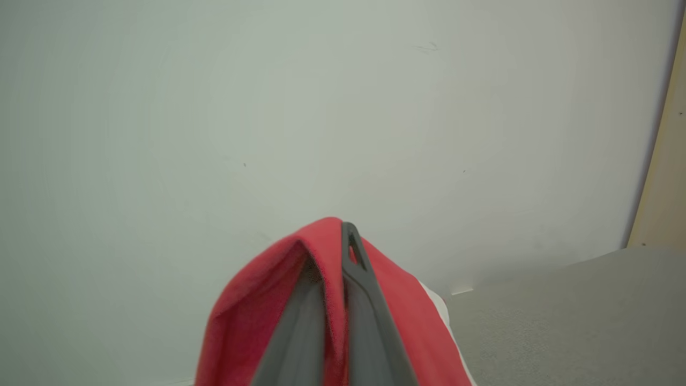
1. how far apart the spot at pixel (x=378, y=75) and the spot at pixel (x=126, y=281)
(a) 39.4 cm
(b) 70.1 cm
b
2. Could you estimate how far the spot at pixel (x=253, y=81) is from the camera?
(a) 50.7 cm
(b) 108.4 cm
a
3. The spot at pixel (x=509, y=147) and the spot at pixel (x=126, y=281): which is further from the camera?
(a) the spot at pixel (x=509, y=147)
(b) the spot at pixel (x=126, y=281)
a
